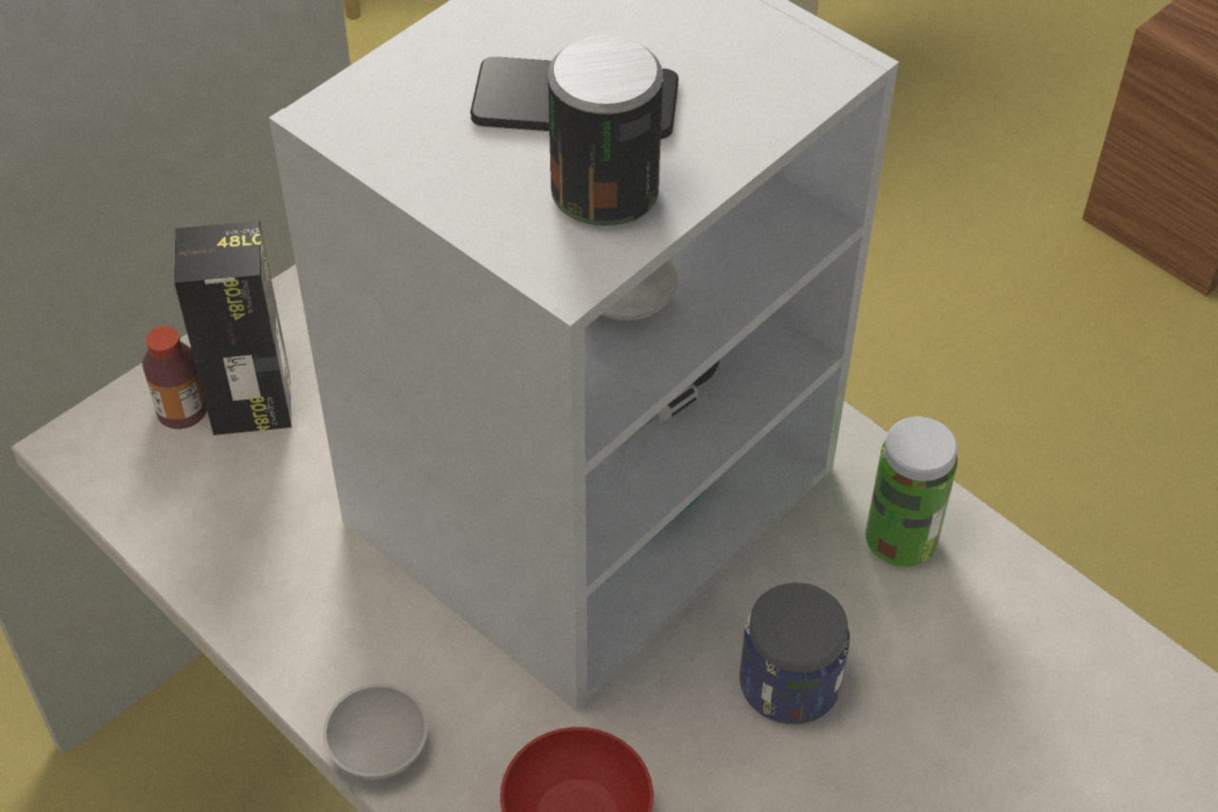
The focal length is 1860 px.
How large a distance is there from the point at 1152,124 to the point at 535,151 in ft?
6.44

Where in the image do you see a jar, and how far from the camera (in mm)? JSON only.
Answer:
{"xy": [912, 491], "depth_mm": 1583}

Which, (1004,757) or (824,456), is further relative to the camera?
(824,456)

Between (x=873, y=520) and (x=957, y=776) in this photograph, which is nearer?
(x=957, y=776)

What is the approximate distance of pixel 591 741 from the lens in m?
1.53

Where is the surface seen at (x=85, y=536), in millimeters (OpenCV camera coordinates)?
(-658, 164, 2341)

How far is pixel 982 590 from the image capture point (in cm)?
166.0

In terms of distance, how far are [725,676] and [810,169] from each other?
17.38 inches

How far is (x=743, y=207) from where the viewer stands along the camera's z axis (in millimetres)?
1494

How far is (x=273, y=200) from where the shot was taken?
2.23m

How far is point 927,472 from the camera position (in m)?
1.57

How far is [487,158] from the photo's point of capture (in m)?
1.30

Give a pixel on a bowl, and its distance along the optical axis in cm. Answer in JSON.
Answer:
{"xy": [375, 731], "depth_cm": 156.2}

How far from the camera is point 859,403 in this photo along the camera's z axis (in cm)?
299.1

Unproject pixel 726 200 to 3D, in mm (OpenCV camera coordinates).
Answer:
(80, -141, 1274)

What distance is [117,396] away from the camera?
1.80m

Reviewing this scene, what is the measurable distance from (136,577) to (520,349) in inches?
22.93

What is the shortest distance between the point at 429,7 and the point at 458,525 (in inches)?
89.82
